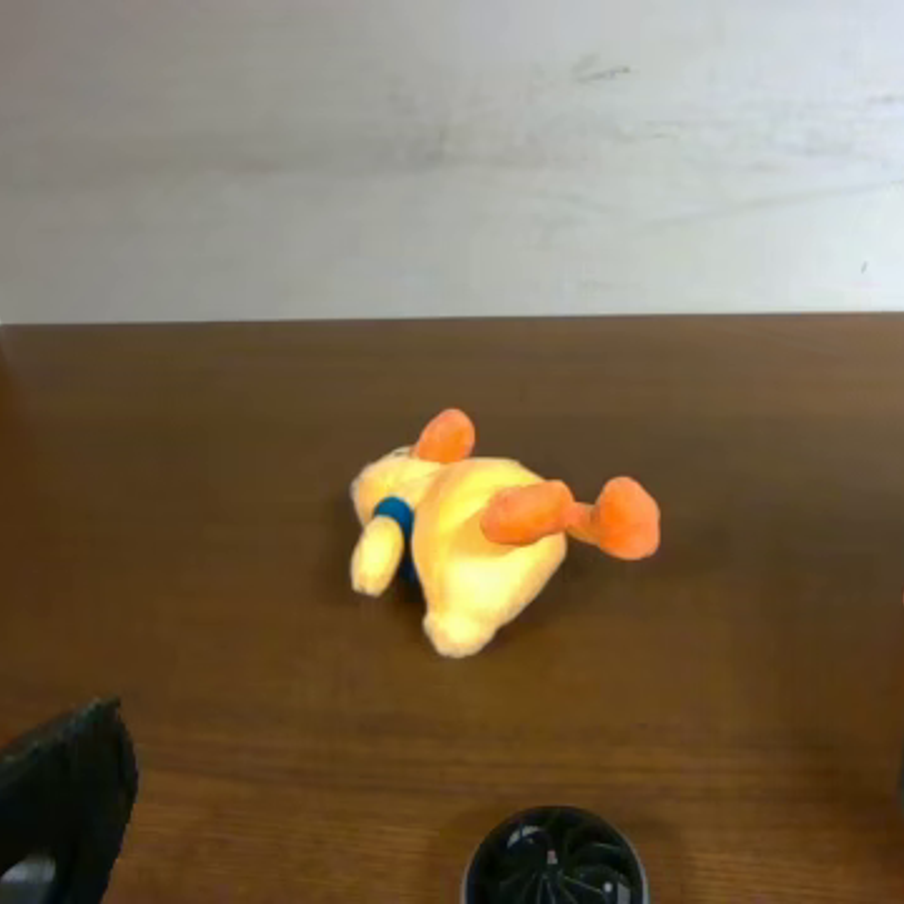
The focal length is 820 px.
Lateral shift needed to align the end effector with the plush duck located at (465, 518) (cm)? Best guess: 2.2 centimeters left.
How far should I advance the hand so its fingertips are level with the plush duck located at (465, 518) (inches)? Approx. 8.0 inches.
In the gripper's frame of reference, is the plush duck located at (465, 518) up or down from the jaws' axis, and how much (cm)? Move the gripper 9.0 centimeters down.
